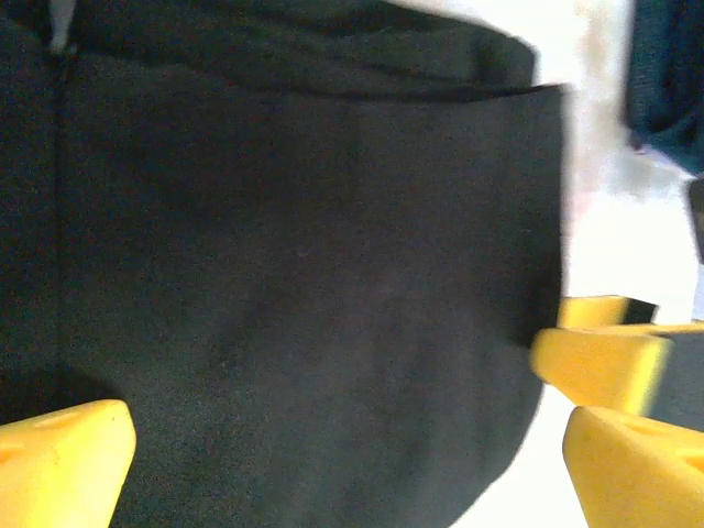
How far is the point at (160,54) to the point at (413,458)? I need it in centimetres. Approx. 15.7 cm
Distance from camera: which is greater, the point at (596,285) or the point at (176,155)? The point at (596,285)
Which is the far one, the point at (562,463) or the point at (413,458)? The point at (562,463)
